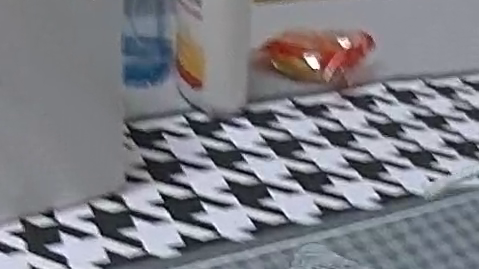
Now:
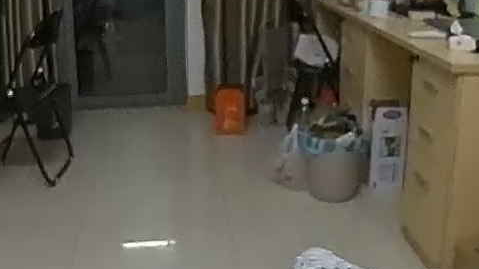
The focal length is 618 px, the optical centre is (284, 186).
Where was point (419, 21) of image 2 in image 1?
out of view
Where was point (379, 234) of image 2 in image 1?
hidden
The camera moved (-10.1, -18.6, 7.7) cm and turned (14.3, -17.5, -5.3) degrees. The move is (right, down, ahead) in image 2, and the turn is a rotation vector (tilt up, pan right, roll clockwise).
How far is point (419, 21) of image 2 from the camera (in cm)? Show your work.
Same point in image 1: out of view, so can't triangulate
Depth ≈ 242.8 cm
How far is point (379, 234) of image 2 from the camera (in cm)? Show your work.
Same point in image 1: hidden, so can't triangulate
Depth ≈ 229.4 cm
